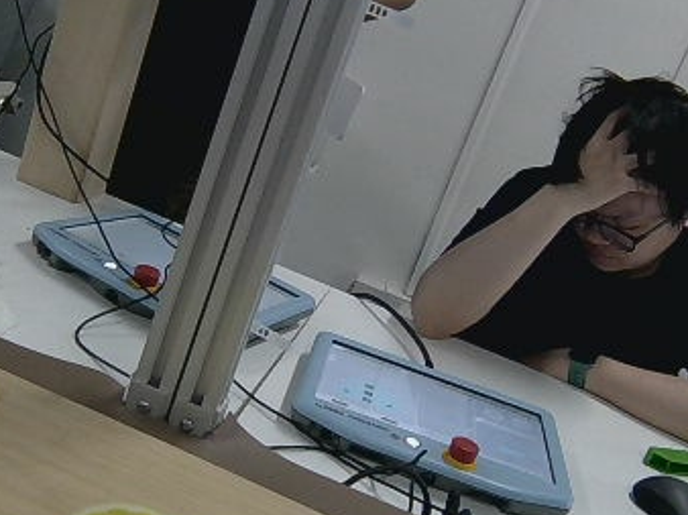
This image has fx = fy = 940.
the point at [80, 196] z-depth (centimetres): 132.1
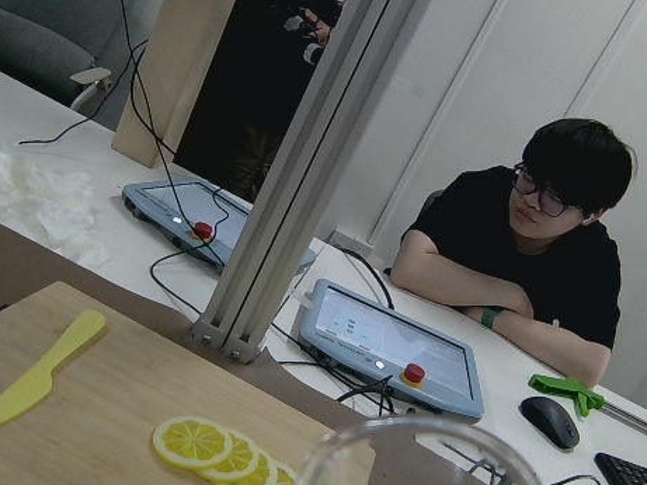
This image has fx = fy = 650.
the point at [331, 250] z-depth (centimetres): 133.2
